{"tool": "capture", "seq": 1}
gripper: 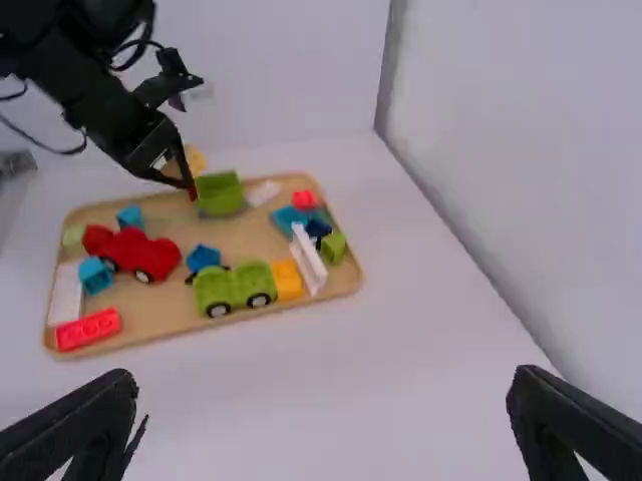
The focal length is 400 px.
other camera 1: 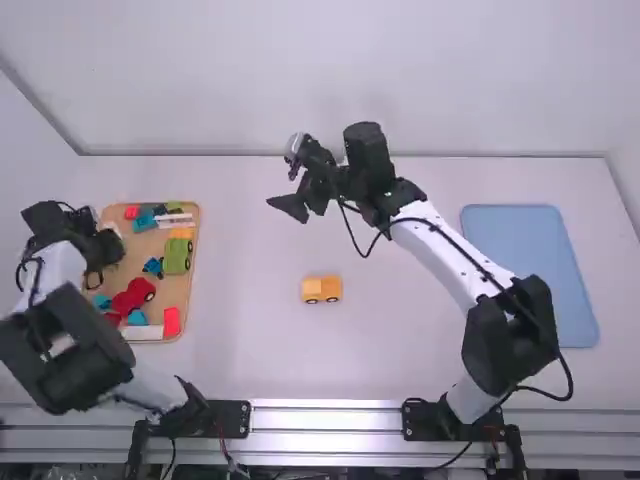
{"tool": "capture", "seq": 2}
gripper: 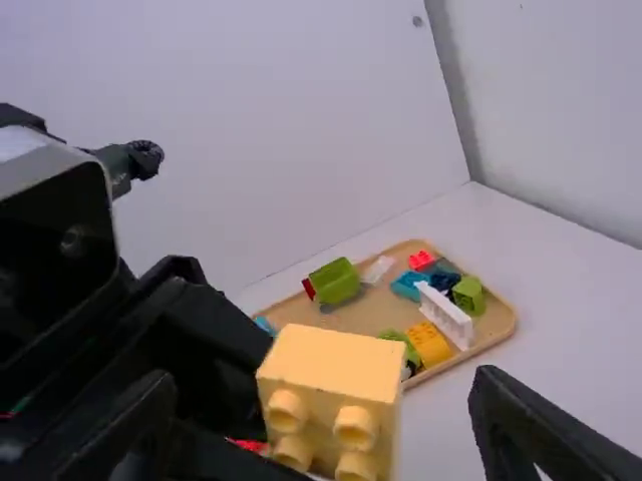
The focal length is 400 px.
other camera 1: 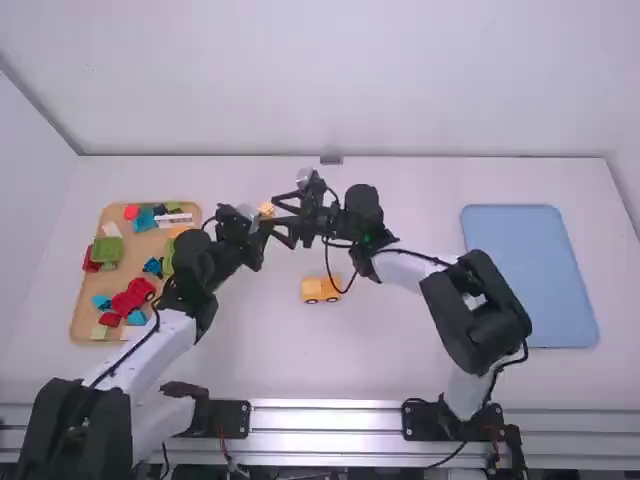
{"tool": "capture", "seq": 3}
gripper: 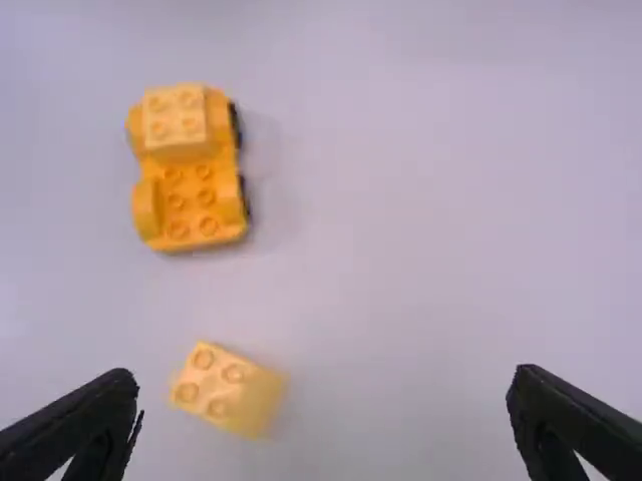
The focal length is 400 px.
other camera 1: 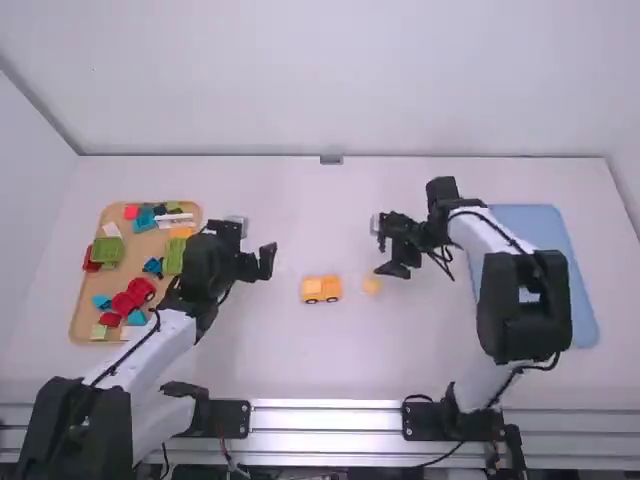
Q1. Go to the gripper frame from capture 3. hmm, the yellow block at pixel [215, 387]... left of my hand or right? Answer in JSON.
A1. {"answer": "left"}

